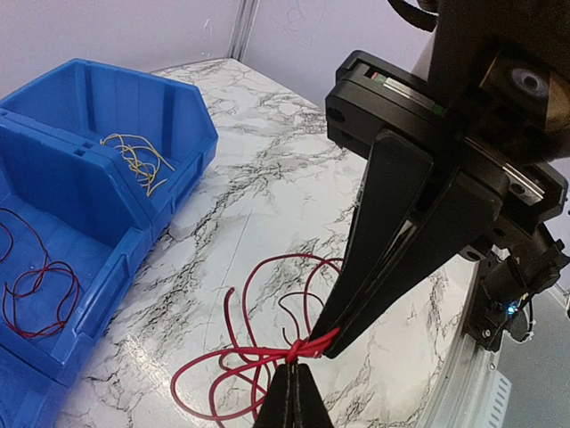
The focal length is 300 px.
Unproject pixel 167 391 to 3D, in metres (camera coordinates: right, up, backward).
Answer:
(-0.100, -0.140, -0.204)

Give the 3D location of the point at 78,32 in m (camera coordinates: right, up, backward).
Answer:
(-0.374, 0.330, -0.367)

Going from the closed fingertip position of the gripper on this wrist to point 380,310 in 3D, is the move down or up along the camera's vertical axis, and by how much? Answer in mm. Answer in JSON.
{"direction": "up", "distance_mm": 23}

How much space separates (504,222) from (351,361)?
217mm

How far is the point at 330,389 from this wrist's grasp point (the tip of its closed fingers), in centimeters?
18.5

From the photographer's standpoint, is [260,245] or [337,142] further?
[260,245]

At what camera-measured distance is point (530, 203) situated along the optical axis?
0.090m

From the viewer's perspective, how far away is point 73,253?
0.812 feet

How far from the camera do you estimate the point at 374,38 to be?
512 mm

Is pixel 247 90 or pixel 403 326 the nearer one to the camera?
pixel 403 326

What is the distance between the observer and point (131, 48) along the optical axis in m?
0.481

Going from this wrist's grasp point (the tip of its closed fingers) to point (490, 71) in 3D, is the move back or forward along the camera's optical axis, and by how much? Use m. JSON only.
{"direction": "back", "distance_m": 0.053}

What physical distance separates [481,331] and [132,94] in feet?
1.770

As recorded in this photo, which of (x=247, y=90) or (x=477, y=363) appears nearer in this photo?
(x=477, y=363)

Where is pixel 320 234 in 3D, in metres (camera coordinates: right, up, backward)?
(0.036, -0.017, -0.367)

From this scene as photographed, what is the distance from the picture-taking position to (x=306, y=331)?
27.8 centimetres

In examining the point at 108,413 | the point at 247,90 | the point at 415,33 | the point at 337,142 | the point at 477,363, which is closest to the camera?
the point at 337,142

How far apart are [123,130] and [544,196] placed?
0.435 meters

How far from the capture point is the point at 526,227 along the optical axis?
0.310 feet

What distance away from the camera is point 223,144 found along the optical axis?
429mm

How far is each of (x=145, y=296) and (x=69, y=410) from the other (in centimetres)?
12.9

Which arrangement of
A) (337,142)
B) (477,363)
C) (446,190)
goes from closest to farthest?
1. (446,190)
2. (337,142)
3. (477,363)

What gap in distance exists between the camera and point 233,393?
0.722 ft

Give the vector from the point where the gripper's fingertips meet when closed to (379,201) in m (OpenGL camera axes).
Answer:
(0.027, 0.059, 0.001)

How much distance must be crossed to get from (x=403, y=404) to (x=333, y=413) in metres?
0.077

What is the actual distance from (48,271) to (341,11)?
66.2 centimetres

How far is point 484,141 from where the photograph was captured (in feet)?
0.274
